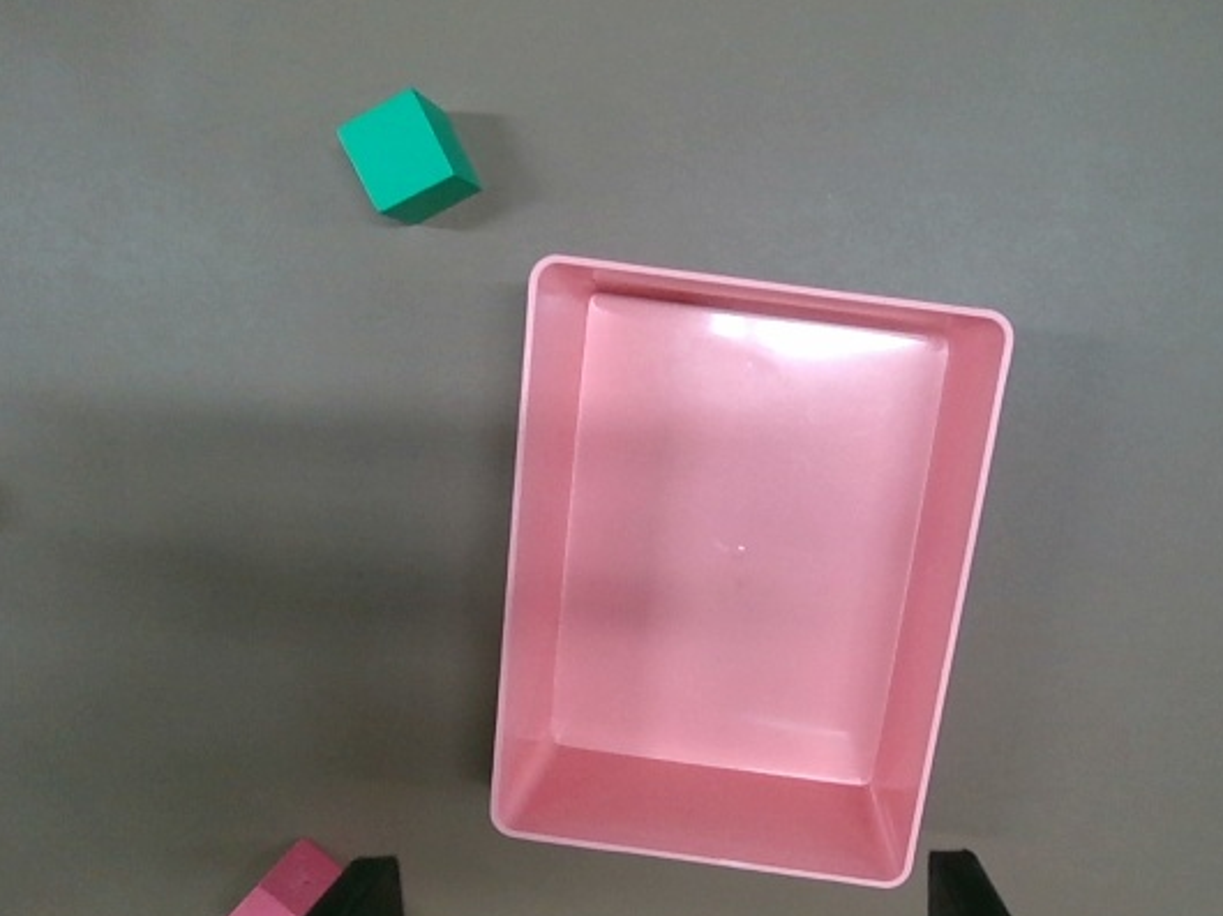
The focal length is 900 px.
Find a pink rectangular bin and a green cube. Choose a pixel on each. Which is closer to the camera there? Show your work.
Pink rectangular bin: at (753, 462), depth: about 55.8 cm
Green cube: at (404, 151), depth: about 48.2 cm
Depths: 48.2 < 55.8
Closer: green cube
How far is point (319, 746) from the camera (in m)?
0.616
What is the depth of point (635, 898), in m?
0.629
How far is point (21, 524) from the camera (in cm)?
59.1
